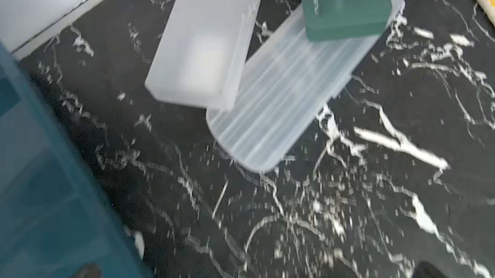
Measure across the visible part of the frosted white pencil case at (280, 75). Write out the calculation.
Physical size ≈ 7.5 cm
Edge pixels: (254, 53), (320, 109)
Size in the image = √((320 - 254)² + (109 - 53)²) = 87 px
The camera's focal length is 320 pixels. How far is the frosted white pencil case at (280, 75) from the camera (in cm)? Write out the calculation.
Depth = focal length · physical size / size in the image = 320 · 7.5 / 87 = 27.6 cm
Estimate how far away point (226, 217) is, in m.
0.26
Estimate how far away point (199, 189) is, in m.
0.26
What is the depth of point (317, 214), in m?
0.25
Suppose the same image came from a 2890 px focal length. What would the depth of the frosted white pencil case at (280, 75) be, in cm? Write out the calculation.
Depth = focal length · physical size / size in the image = 2890 · 7.5 / 87 = 249.1 cm
